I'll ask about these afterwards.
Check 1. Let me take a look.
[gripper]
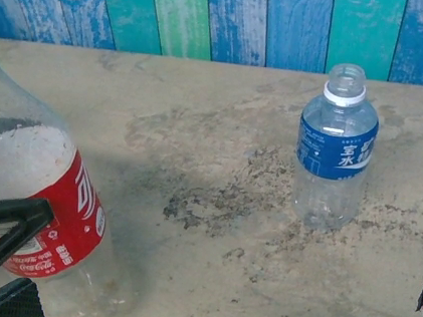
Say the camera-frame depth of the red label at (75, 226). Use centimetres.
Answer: roughly 23.6 cm
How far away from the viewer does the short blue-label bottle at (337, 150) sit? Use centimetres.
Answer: roughly 30.9 cm
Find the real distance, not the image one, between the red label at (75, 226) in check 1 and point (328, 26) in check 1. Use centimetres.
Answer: roughly 48.0 cm
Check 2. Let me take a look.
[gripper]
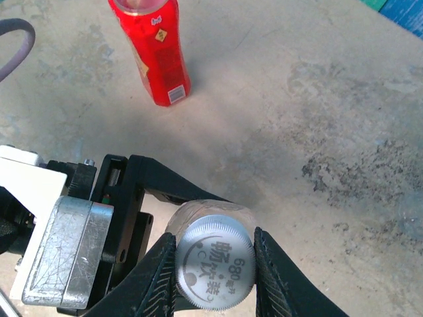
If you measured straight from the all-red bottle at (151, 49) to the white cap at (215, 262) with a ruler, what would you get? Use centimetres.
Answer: roughly 24.7 cm
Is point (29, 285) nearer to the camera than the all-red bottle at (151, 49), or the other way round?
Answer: point (29, 285)
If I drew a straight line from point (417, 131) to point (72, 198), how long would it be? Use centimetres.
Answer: roughly 46.4 cm
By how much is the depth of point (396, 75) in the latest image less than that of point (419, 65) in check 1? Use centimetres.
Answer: 14.1 cm
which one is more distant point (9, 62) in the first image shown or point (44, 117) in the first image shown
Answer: point (9, 62) in the first image shown
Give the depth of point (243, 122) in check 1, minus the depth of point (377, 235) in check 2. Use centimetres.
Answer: 17.9 cm
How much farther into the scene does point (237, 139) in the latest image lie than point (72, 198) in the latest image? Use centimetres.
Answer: roughly 27.0 cm
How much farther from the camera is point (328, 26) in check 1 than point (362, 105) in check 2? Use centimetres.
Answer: 17.2 cm
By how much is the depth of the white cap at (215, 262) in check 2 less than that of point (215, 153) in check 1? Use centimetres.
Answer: 39.0 cm
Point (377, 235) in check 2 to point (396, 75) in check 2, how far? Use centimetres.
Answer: roughly 26.1 cm
